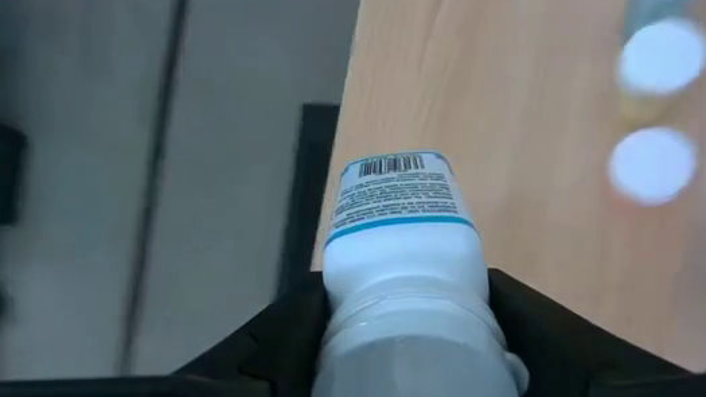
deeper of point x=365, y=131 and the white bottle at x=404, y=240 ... point x=365, y=131
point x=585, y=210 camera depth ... 218 millimeters
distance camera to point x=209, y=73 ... 1581 millimeters
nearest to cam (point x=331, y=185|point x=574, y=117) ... point x=574, y=117
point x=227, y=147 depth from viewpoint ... 1511 millimeters
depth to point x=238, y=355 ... 64 millimeters
